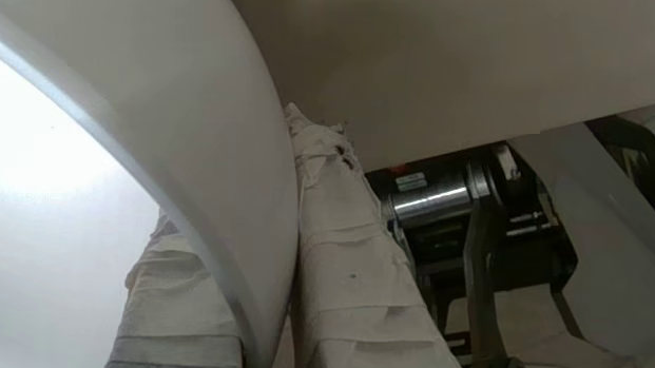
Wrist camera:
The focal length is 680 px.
### Of the spot at [563, 366] and the spot at [492, 182], is the latter farther from the camera? Answer yes or no.
No

### From the camera, how far is the spot at [586, 331]? (Unit: cm) Round it.
116

### Find how much deeper the spot at [543, 323] is than the spot at [538, 165] in this image. (Unit: cm) Round it.
53

### Not the pixel distance, the real one: how far is the spot at [543, 323] from the spot at [492, 182]? (Unit: cm) Round it.
53

### How far off is the spot at [563, 366] from the spot at [466, 230]? (Unit: cm) Round it.
65

### What distance is the spot at [466, 230] from the camera at? (Unit: cm) Round it.
108

